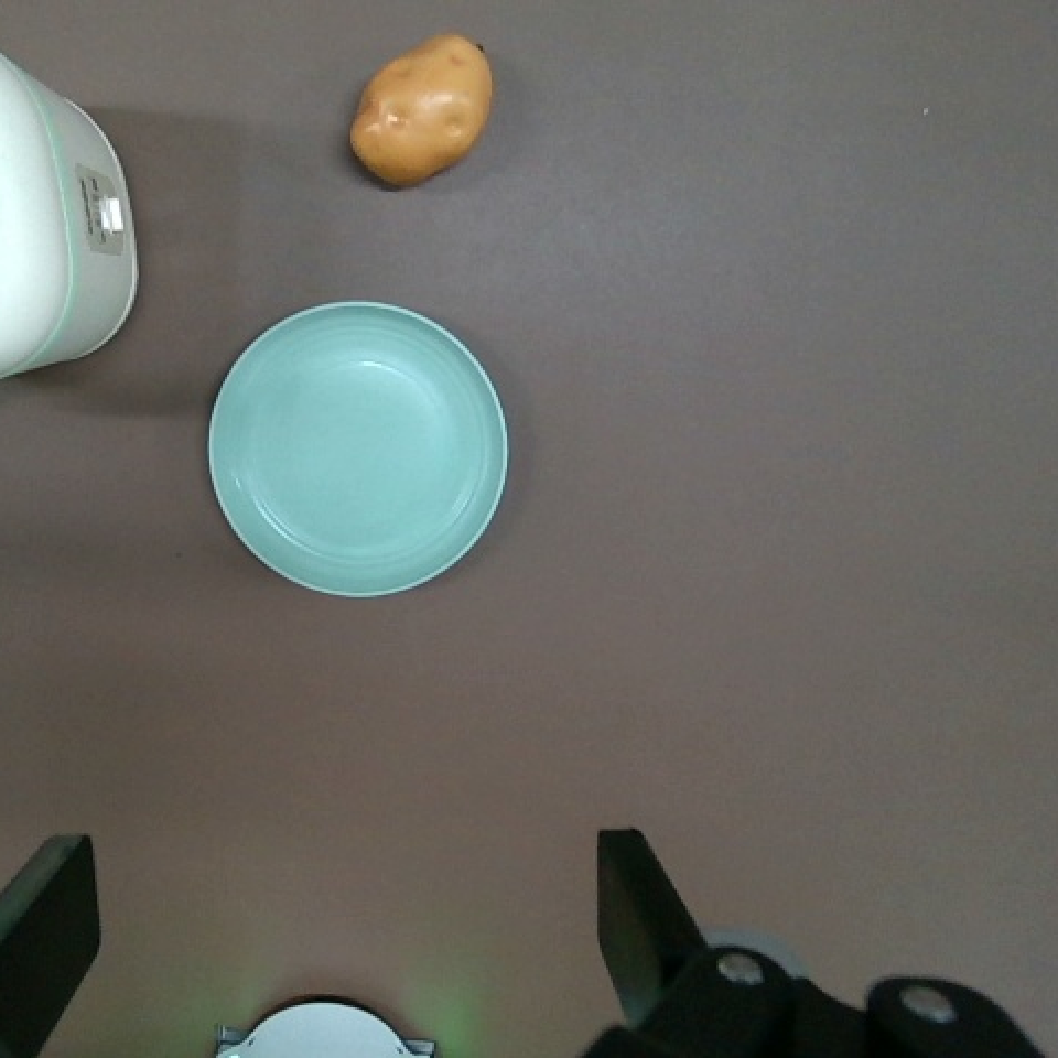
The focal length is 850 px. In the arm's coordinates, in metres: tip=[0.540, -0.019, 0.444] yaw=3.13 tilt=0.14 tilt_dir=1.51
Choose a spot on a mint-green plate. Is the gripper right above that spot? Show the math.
Mint-green plate: pixel (358, 439)
Where the gripper would land: (400, 439)
Error right in the picture ≈ -0.029 m
Error up in the picture ≈ 0.001 m
Picture right, in the arm's axes = (cos(yaw), sin(yaw)) = (cos(3.13), sin(3.13)) = (-1.000, 0.012)
Picture up, in the arm's axes = (-sin(yaw), cos(yaw)) = (-0.012, -1.000)
Move = error right * picture right + error up * picture up = -0.029 * (-1.000, 0.012) + 0.001 * (-0.012, -1.000) = (0.029, -0.001) m
Goal = tip + move = (0.540, -0.019) + (0.029, -0.001) = (0.569, -0.020) m
Distance to move = sqrt(0.029^2 + (-0.001)^2) = 0.029 m
Lined up (within 0.02 m)? 0.029 >= 0.02, so no
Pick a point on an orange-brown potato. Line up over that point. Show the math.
Orange-brown potato: pixel (426, 104)
Where the gripper would land: (400, 439)
Error right in the picture ≈ 0.020 m
Error up in the picture ≈ 0.199 m
Picture right, in the arm's axes = (cos(yaw), sin(yaw)) = (cos(3.13), sin(3.13)) = (-1.000, 0.012)
Picture up, in the arm's axes = (-sin(yaw), cos(yaw)) = (-0.012, -1.000)
Move = error right * picture right + error up * picture up = 0.020 * (-1.000, 0.012) + 0.199 * (-0.012, -1.000) = (-0.022, -0.199) m
Goal = tip + move = (0.540, -0.019) + (-0.022, -0.199) = (0.518, -0.218) m
Distance to move = sqrt((-0.022)^2 + (-0.199)^2) = 0.200 m
Lined up before moving (within 0.02 m)? 0.200 >= 0.02, so no
